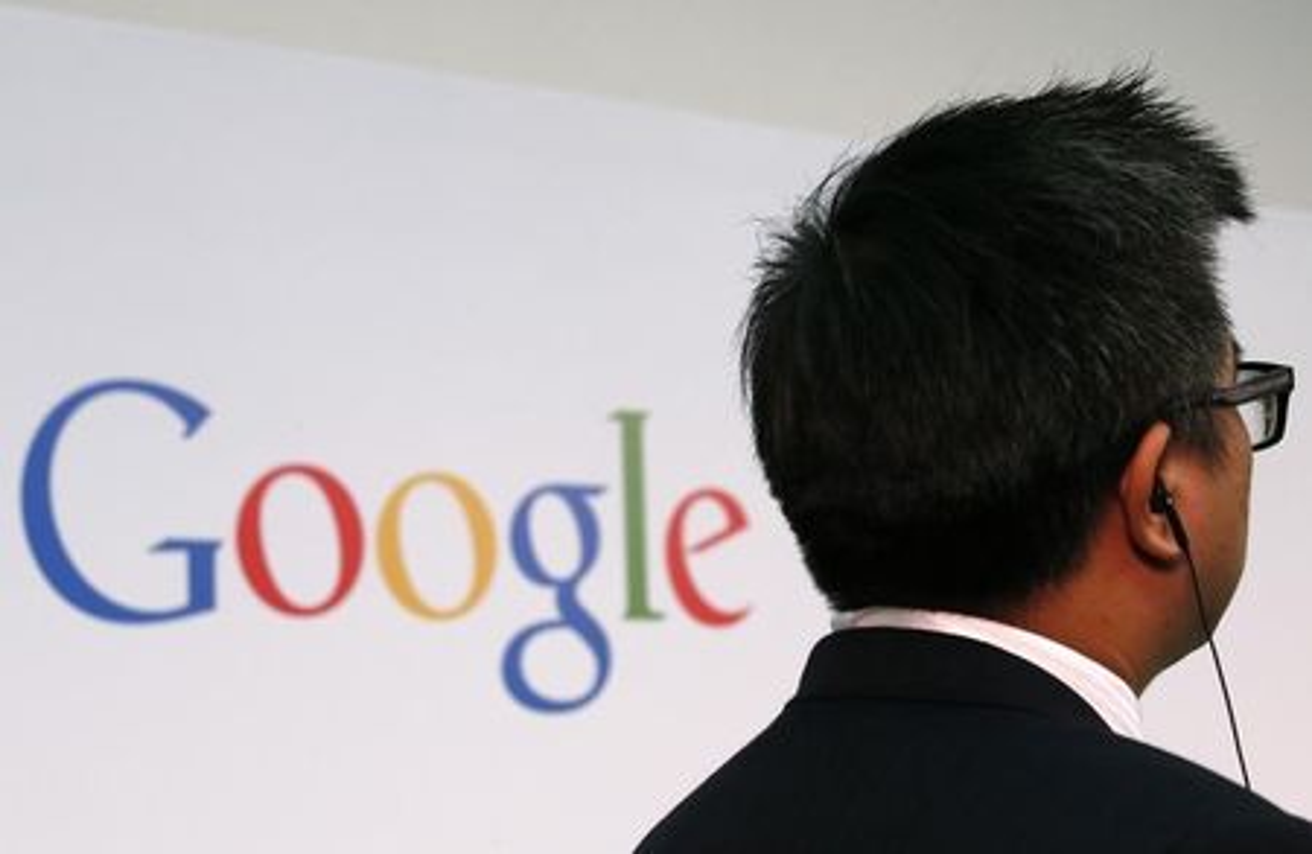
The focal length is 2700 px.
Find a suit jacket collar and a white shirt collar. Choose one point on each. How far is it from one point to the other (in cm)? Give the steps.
Suit jacket collar: at (937, 674), depth ≈ 122.6 cm
White shirt collar: at (1024, 648), depth ≈ 123.2 cm
Difference across the image ≈ 4.2 cm
Depth difference = 123.2 − 122.6 = 0.6 cm
Total distance = √(difference across the image² + depth difference²) = √(4.2² + 0.6²) = 4.2 cm
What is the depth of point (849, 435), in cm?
124.6
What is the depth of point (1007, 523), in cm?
123.4
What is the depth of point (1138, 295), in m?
1.237
